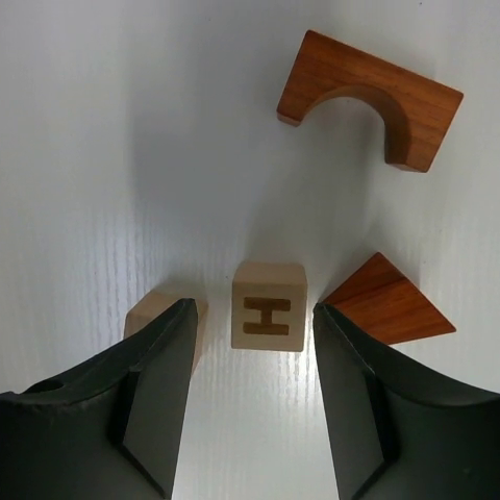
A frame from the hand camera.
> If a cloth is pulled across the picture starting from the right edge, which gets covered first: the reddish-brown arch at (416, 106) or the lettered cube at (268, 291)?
The reddish-brown arch.
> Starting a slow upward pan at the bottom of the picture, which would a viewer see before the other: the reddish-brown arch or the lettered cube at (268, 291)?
The lettered cube.
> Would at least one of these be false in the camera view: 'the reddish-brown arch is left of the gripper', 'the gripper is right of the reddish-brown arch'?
Yes.
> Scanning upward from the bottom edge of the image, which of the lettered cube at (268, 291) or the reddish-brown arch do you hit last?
The reddish-brown arch.
